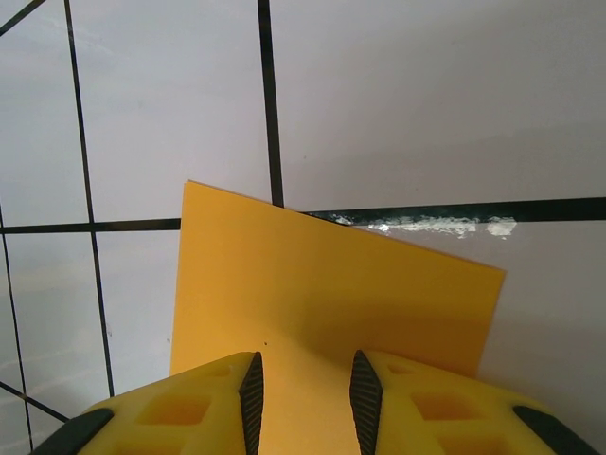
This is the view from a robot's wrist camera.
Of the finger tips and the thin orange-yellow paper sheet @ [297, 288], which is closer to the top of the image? The thin orange-yellow paper sheet @ [297, 288] is closer to the top edge than the finger tips.
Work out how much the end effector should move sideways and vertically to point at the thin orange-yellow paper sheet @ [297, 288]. Shift it 3 millimetres left and 13 millimetres up.
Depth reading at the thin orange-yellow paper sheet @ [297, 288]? It's 102 millimetres away.
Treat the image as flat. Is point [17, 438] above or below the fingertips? In the image, point [17, 438] is below the fingertips.
